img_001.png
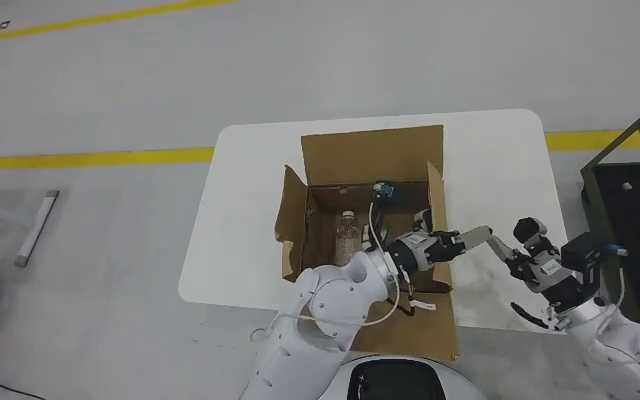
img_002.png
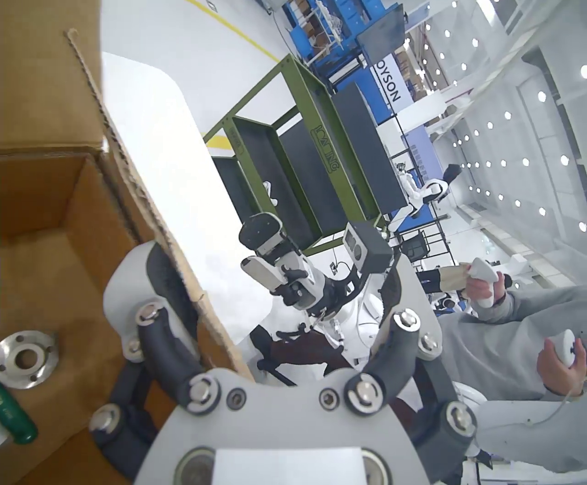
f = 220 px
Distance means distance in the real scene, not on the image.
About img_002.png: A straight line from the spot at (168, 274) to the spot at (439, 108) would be 5.87 m long.
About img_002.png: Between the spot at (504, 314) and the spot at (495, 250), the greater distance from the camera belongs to the spot at (495, 250).
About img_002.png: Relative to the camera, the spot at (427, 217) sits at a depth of 4.07 m.
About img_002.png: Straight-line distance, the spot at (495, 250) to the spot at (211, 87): 6.10 m.
